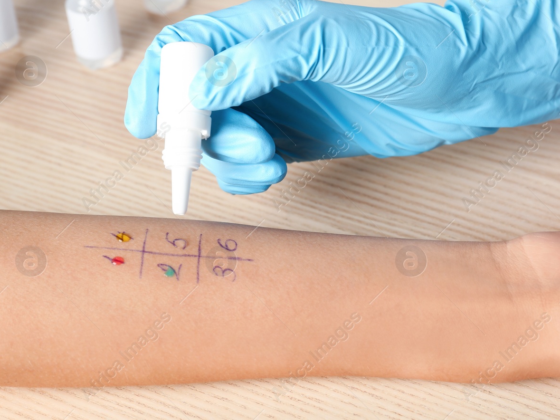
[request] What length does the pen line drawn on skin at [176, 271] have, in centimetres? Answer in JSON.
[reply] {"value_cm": 6.5}
